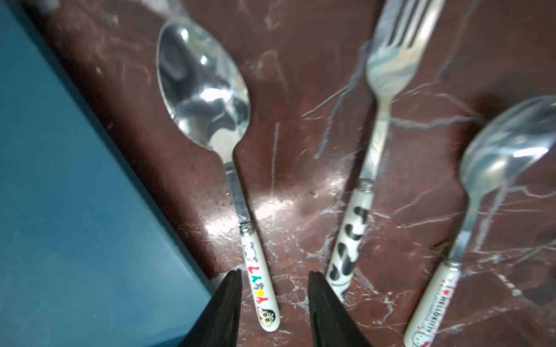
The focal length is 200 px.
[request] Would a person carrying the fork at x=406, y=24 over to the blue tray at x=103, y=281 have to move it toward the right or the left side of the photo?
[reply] left
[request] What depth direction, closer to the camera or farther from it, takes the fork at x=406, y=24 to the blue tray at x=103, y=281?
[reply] farther
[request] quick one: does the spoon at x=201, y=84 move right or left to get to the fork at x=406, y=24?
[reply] right
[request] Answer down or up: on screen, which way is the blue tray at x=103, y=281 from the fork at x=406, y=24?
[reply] down
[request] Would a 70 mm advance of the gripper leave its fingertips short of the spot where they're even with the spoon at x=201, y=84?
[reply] no
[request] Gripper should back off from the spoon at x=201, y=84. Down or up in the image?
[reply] down
